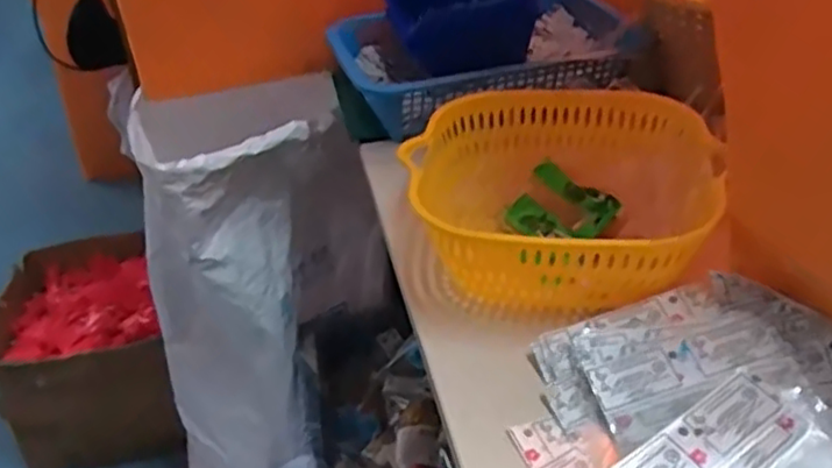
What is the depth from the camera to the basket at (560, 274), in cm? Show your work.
Edge pixels: (409, 201), (727, 201)
Physical size across the line of sight ~ 22.4 cm
Apparent size = 727 - 409 = 318 px
Focal length ~ 750 px
Depth = focal length * physical size / apparent size = 750 * 22.4 / 318 = 52.8 cm
